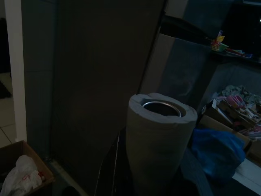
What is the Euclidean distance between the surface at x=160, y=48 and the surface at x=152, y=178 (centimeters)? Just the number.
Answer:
39.1
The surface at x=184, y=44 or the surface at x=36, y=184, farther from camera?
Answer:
surface at x=36, y=184
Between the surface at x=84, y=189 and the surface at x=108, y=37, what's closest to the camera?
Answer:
surface at x=108, y=37
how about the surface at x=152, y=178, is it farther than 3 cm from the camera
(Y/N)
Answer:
Y
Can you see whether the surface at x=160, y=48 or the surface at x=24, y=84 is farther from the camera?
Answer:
surface at x=24, y=84
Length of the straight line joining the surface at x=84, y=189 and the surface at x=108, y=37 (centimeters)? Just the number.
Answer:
73.5
